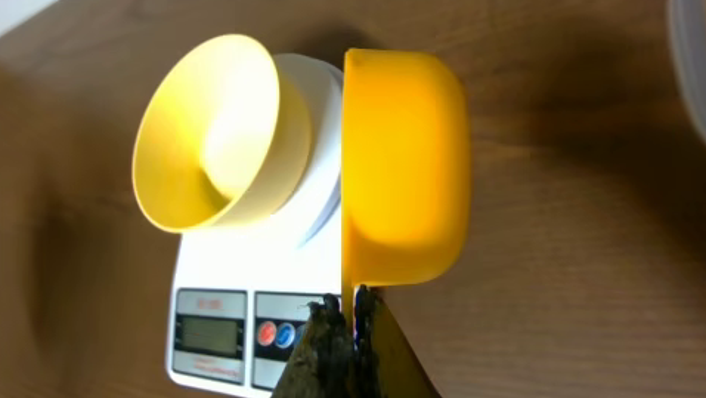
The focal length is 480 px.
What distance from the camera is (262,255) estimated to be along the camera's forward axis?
29.8cm

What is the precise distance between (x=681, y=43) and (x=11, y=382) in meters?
0.574

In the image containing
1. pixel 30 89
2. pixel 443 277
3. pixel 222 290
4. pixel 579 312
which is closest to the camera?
pixel 579 312

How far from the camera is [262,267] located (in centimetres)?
29.7

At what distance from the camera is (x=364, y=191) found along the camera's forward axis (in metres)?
0.097

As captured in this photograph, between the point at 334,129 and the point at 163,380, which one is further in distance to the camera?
the point at 163,380

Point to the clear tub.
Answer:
[696,70]

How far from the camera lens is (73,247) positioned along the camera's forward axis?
0.462 m

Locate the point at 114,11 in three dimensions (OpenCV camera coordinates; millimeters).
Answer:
(-294, -231, 565)

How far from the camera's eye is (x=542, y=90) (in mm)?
258

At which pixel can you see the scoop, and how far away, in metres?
[408,166], 0.098 metres

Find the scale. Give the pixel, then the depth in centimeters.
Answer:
(238,329), 29.9 centimeters

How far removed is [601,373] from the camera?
212 mm

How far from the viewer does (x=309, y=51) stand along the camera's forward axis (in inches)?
14.22

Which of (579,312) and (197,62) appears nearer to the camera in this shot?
(579,312)

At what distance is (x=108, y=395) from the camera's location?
0.375m

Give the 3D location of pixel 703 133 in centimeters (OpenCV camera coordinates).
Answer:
(11.4, -2.1, 15.8)

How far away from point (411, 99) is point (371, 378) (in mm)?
57

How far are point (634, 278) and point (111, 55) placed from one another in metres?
0.551

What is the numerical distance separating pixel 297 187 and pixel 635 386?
186mm

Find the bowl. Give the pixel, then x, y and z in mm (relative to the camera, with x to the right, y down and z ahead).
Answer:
(216,129), at (-92, -47, 317)
